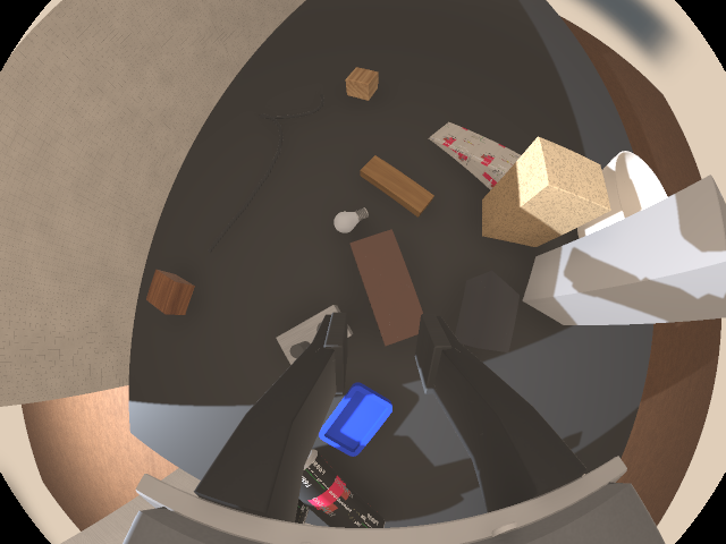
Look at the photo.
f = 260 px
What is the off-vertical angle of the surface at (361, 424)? 90°
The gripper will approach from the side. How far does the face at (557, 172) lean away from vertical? 90°
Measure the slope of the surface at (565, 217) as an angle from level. 90°
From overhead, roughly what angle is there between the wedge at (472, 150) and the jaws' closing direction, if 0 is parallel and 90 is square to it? 43°
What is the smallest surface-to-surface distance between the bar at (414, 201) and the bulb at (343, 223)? 3.4 cm
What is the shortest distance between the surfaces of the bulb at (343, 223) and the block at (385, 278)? 1.8 cm
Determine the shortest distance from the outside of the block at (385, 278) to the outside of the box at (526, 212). 10.5 cm
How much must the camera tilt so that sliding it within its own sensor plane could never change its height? 10°
